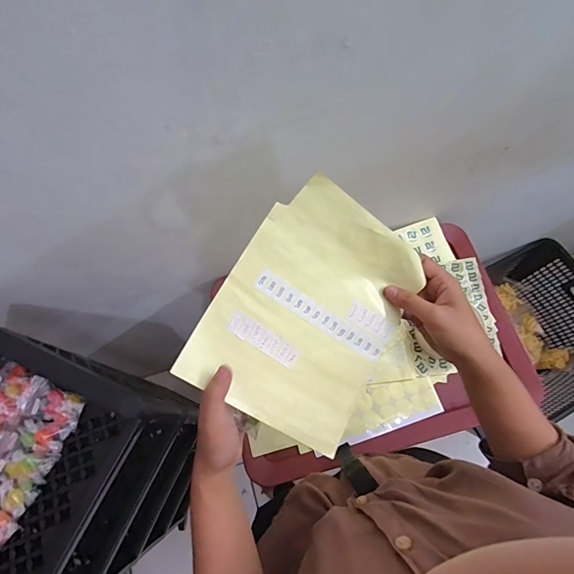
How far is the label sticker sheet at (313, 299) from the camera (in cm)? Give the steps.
Opposite edges: (359, 203), (242, 413)
Real span: about 21.4 cm
Span in the image = sqrt((359 - 242)^2 + (413 - 203)^2) = 240 px
Focal length: about 360 px
Depth = focal length * real span / span in the image = 360 * 21.4 / 240 = 32.1 cm
